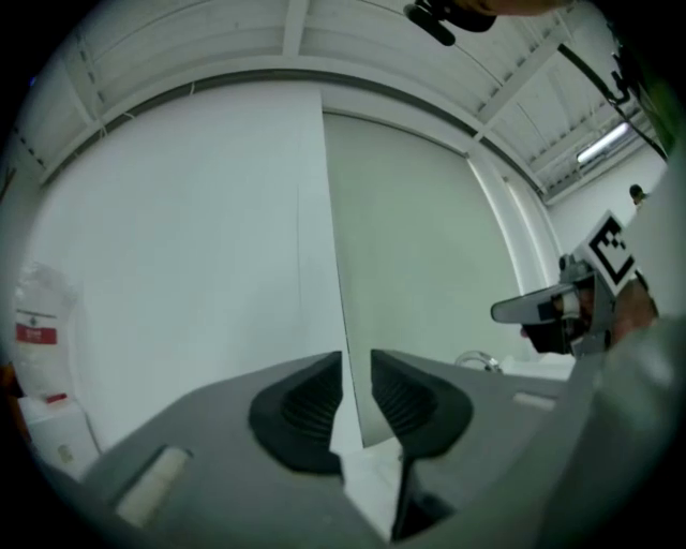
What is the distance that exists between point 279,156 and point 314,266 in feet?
1.516

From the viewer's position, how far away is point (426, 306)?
632 millimetres

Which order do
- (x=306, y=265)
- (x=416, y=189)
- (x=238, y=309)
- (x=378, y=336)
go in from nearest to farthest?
1. (x=238, y=309)
2. (x=306, y=265)
3. (x=378, y=336)
4. (x=416, y=189)

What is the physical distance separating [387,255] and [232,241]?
0.556m

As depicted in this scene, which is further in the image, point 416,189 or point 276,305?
point 416,189

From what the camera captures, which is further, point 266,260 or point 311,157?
point 311,157

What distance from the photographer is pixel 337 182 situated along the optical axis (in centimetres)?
71.4

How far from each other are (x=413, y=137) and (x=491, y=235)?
1082 millimetres

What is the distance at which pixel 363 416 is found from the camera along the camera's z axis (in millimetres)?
437

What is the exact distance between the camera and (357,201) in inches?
27.89

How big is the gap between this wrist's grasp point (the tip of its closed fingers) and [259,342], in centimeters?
35.2

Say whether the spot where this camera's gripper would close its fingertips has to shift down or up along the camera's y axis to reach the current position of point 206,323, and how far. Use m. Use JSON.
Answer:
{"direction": "down", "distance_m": 0.075}

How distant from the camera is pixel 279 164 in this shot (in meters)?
0.499

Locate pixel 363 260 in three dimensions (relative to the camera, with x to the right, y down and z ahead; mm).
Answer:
(65, -50, 619)

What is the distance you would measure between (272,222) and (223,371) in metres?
0.425

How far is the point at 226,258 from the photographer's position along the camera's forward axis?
38.0 centimetres

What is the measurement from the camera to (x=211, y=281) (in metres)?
0.354

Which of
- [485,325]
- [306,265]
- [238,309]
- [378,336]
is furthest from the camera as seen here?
[485,325]

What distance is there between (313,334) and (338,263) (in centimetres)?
27.2

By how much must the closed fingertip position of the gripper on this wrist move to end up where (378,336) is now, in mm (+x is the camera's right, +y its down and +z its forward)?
(104, 169, 431)

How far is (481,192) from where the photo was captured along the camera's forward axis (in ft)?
3.922

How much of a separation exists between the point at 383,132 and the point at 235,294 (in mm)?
1475

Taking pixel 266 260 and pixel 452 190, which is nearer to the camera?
pixel 266 260

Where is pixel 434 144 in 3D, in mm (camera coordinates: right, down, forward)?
(873, -1290, 1244)

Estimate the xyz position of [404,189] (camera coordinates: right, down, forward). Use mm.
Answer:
(328, -480, 836)

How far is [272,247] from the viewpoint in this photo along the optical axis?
1.390 feet

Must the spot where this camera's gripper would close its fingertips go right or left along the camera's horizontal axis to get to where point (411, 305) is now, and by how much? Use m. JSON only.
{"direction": "right", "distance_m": 0.247}
